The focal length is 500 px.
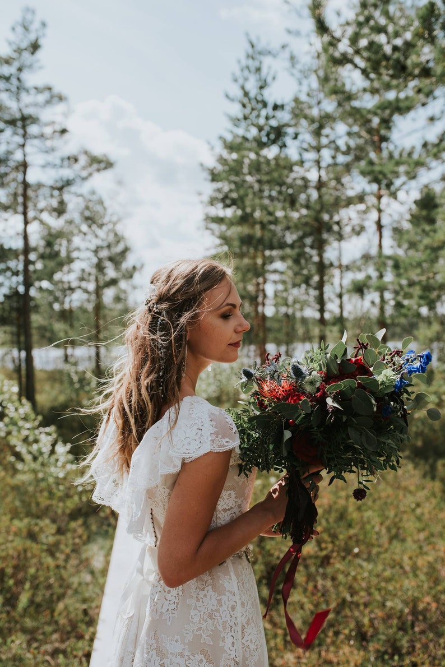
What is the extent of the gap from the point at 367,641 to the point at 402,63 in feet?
24.0

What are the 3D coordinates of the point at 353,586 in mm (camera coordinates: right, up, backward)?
(1179, -2265, -4449)

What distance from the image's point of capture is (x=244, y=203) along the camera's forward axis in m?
15.5

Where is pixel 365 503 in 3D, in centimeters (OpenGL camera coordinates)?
(199, -238, -693)

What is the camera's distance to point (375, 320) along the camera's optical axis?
484 inches

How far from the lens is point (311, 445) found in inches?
64.5

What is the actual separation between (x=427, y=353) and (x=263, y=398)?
0.58 meters

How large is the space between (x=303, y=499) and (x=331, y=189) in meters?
15.9

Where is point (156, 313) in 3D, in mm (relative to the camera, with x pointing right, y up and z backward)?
(-265, 79, -1978)

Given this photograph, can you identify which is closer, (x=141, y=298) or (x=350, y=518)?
(x=141, y=298)

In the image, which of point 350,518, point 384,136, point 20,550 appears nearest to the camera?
point 20,550

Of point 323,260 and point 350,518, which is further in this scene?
point 323,260

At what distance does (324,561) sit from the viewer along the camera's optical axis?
5.14 m

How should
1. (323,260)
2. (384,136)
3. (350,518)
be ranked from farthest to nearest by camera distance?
(323,260)
(384,136)
(350,518)

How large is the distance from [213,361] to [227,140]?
15371 millimetres

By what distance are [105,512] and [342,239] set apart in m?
14.0

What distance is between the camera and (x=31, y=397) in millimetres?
16219

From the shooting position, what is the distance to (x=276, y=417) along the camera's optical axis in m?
1.69

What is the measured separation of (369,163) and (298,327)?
2392 cm

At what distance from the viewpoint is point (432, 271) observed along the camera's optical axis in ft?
28.5

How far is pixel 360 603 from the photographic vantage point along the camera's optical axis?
164 inches

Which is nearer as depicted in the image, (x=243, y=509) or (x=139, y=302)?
(x=243, y=509)

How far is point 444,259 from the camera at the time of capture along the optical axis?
357 inches
